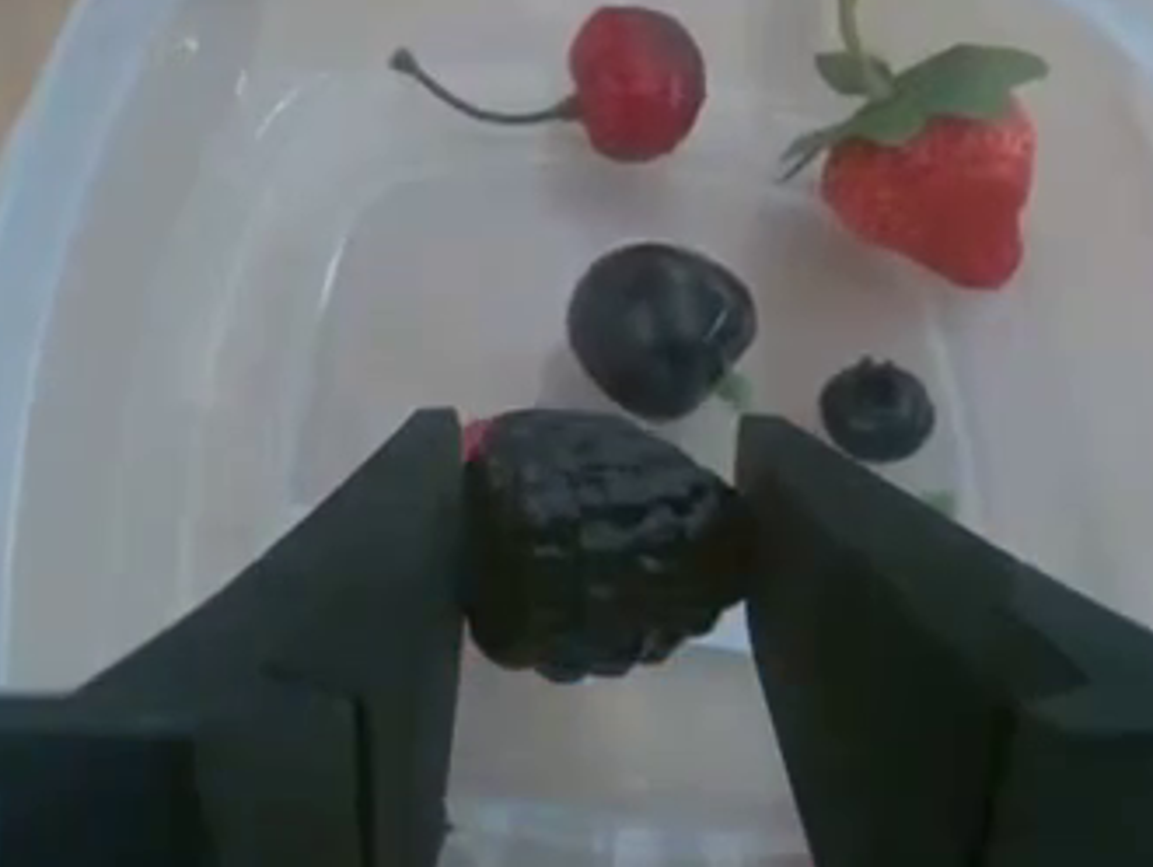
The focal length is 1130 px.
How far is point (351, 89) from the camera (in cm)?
19.5
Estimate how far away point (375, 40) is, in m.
0.20
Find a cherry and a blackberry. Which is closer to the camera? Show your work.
Cherry: at (634, 78), depth ≈ 18.6 cm
Blackberry: at (592, 540), depth ≈ 10.9 cm
Compare the depths: 10.9 < 18.6
Closer: blackberry
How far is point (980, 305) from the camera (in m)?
0.18
